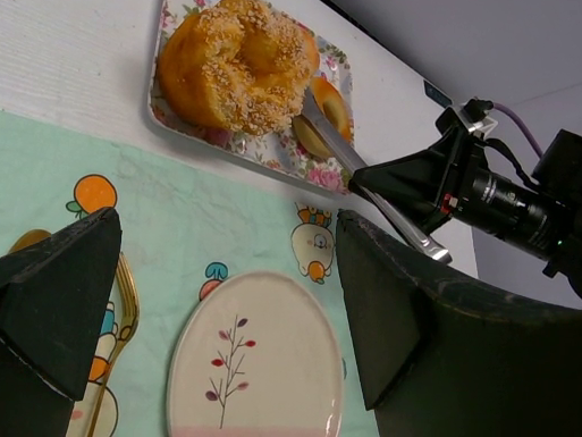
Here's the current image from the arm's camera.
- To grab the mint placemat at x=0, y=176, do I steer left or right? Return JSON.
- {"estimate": "left"}
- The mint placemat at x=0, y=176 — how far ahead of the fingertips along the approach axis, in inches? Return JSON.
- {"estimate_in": 4.4}
